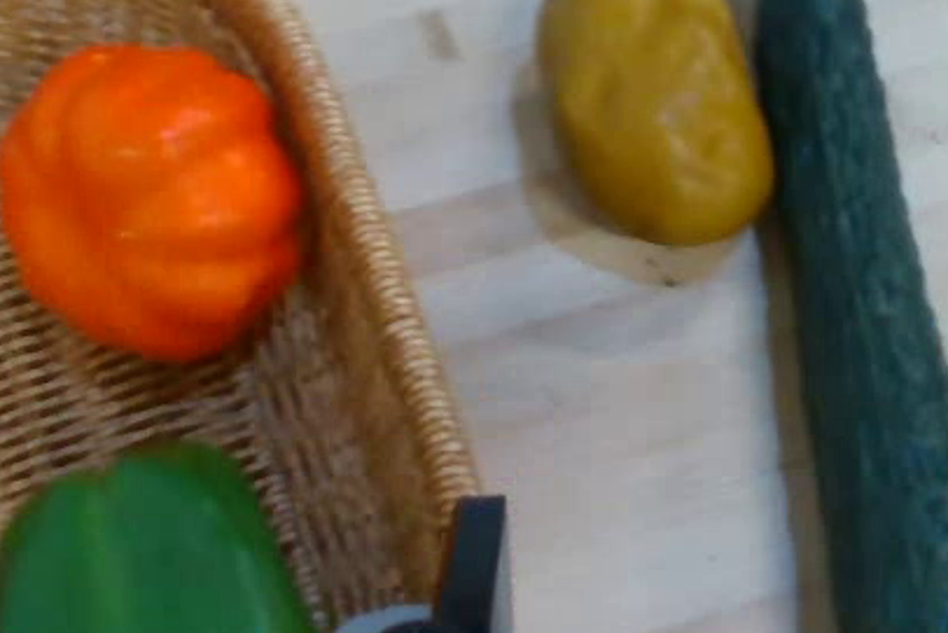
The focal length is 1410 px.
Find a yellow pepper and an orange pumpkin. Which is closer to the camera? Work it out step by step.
Yellow pepper: at (638, 43), depth: about 38.6 cm
Orange pumpkin: at (150, 195), depth: about 34.1 cm
Compare the depths: 34.1 < 38.6
Answer: orange pumpkin
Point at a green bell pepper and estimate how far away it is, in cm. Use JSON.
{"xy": [141, 571], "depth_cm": 30.4}
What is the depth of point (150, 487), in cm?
31.5
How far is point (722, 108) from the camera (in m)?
0.385
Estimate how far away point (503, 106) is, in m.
0.443
